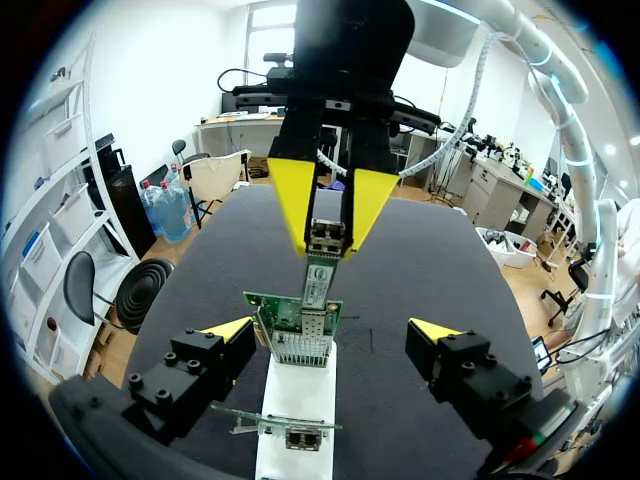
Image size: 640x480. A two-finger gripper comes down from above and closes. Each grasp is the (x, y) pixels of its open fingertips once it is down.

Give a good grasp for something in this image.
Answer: [[225, 276], [363, 261]]

